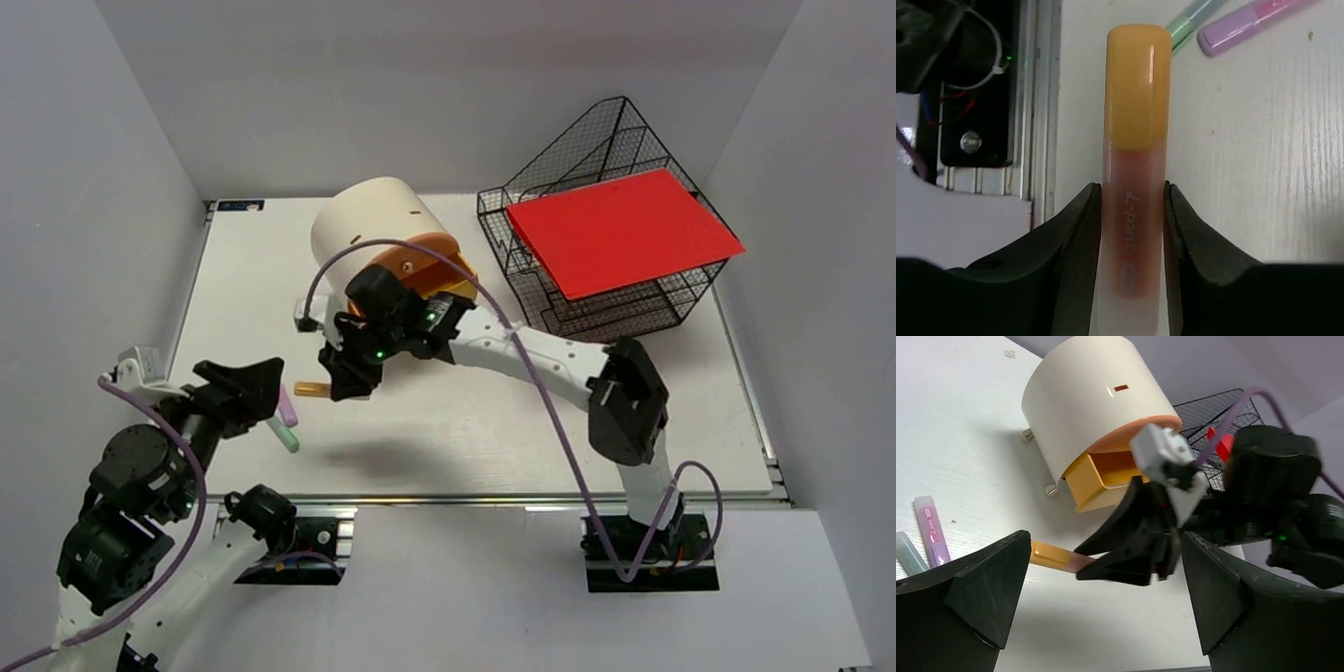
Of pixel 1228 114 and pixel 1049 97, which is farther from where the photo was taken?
pixel 1049 97

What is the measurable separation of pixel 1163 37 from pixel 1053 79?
0.230 metres

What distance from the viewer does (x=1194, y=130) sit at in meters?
0.308

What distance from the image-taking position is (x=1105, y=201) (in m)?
0.138

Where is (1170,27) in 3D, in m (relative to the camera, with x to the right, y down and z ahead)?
(0.040, -0.111, 0.299)

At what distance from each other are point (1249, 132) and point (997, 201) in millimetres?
226

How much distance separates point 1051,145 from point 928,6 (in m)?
0.145

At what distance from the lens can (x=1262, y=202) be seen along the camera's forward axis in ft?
0.957

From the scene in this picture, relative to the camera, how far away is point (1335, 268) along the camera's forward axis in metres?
0.033

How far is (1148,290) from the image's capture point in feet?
0.468

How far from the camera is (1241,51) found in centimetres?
29.7

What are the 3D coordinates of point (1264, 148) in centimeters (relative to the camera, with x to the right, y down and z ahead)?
(11.1, -1.5, 29.2)

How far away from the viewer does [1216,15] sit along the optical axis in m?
0.301

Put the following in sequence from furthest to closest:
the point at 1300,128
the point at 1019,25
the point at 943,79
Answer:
1. the point at 1019,25
2. the point at 943,79
3. the point at 1300,128

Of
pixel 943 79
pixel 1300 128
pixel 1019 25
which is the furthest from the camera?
pixel 1019 25

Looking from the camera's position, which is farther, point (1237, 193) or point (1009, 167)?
point (1009, 167)

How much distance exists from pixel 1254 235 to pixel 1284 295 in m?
0.280

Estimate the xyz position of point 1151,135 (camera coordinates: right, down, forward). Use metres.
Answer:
(0.011, -0.011, 0.132)

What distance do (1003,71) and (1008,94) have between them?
2.1 cm

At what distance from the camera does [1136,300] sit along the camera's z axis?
0.471 feet

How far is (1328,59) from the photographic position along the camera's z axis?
0.277 m

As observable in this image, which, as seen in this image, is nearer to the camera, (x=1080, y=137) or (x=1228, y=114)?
(x=1228, y=114)

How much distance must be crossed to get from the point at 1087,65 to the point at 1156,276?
0.769ft
